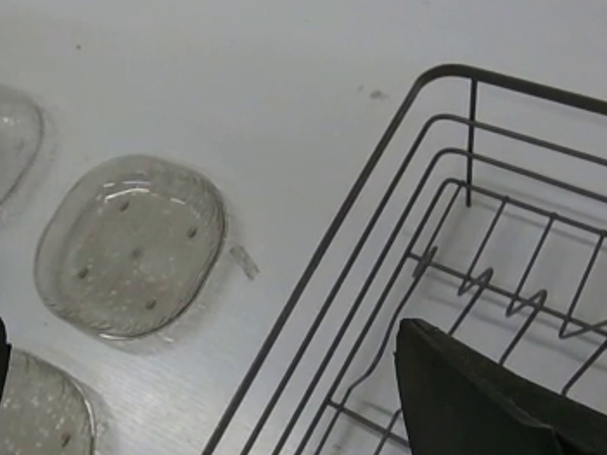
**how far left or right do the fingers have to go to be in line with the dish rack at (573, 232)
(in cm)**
right: 23.0

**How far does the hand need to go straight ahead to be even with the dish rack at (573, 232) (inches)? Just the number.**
8.2

